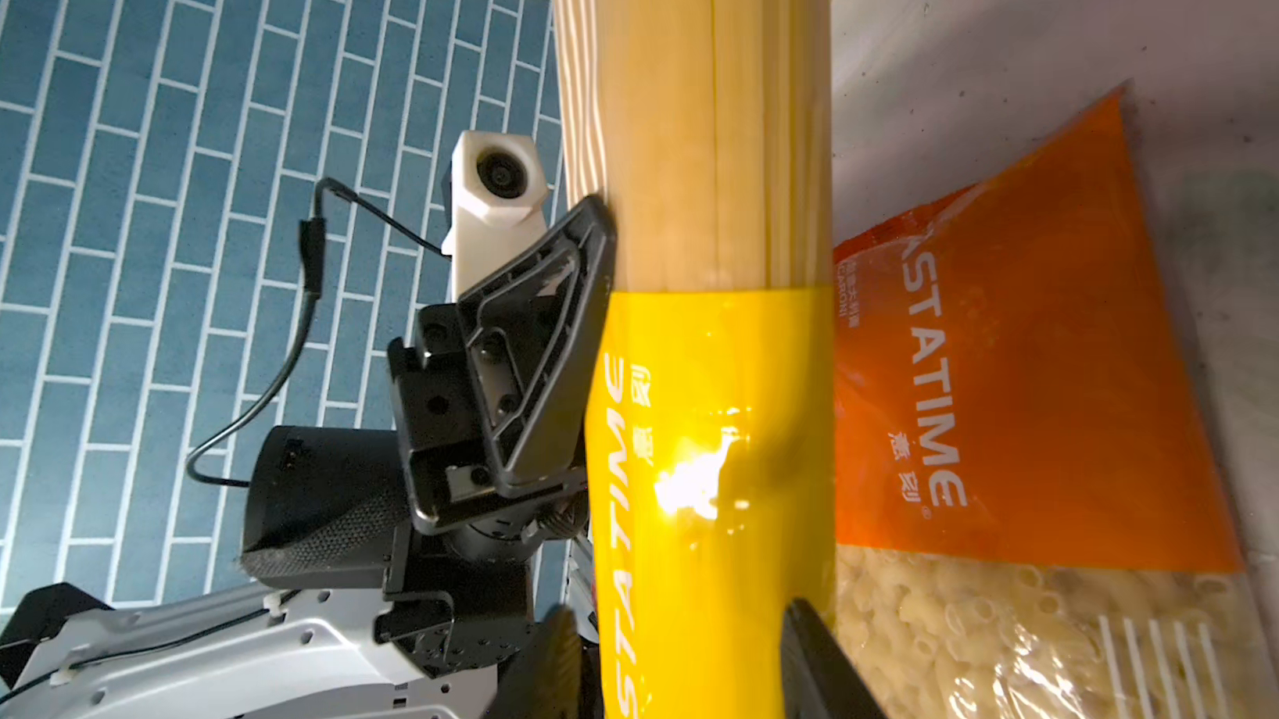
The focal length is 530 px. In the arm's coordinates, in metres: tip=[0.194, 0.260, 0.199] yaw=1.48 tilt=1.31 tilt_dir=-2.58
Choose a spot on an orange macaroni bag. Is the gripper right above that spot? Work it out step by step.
Orange macaroni bag: pixel (1051, 634)
Going straight down, the gripper lands at: (1153, 603)
Error right in the image ≈ -0.027 m
Error up in the image ≈ -0.010 m
Image right, in the arm's axes = (cos(yaw), sin(yaw)) = (cos(1.48), sin(1.48)) = (0.091, 0.996)
Image up, in the arm's axes = (-sin(yaw), cos(yaw)) = (-0.996, 0.091)
Move = error right × image right + error up × image up = -0.027 × (0.091, 0.996) + (-0.010) × (-0.996, 0.091) = (0.008, -0.028) m
Target = tip + move = (0.194, 0.260) + (0.008, -0.028) = (0.202, 0.232) m
Distance to move = √(0.008² + (-0.028)²) = 0.029 m
Lined up (within 0.02 m)? 0.029 ≥ 0.02, so no
